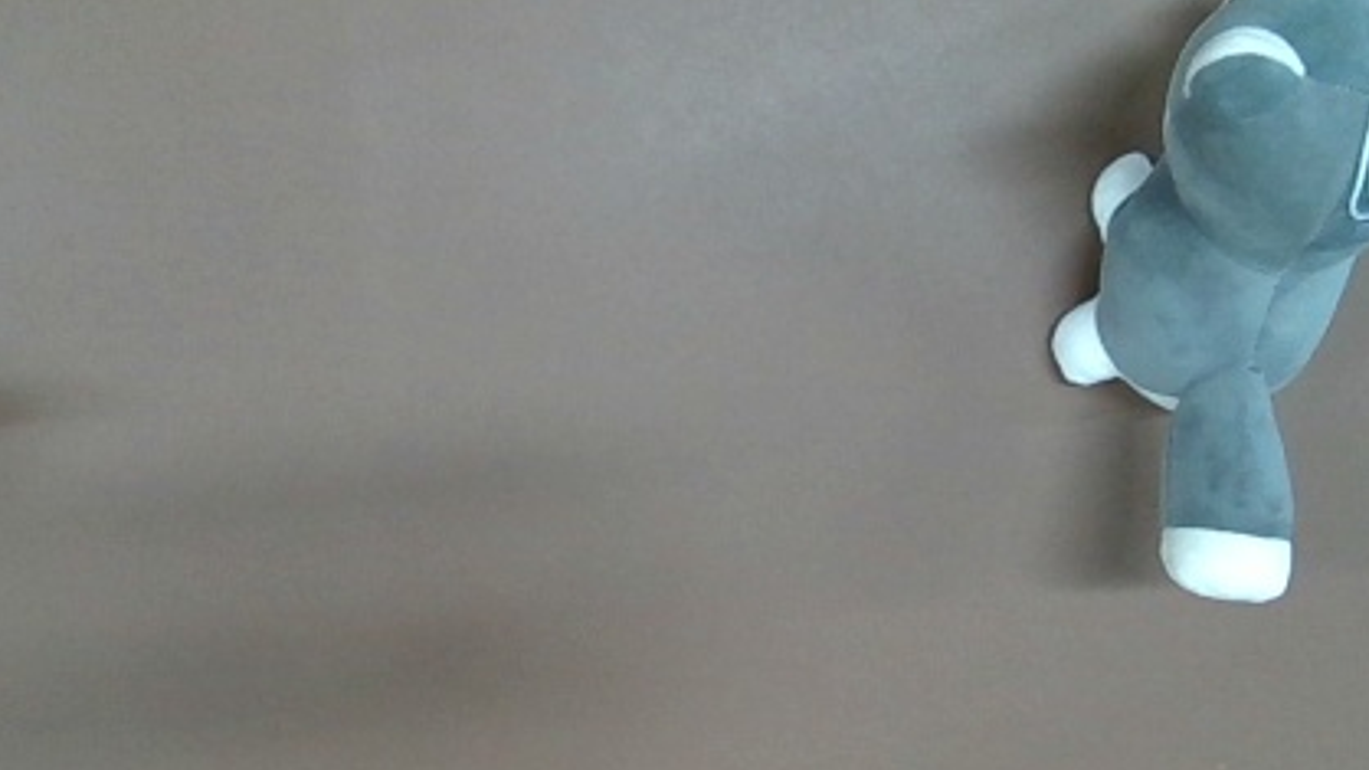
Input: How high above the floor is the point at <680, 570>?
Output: Approx. 0.000 m
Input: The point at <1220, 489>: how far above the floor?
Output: Approx. 0.109 m
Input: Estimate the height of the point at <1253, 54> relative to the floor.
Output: Approx. 0.149 m
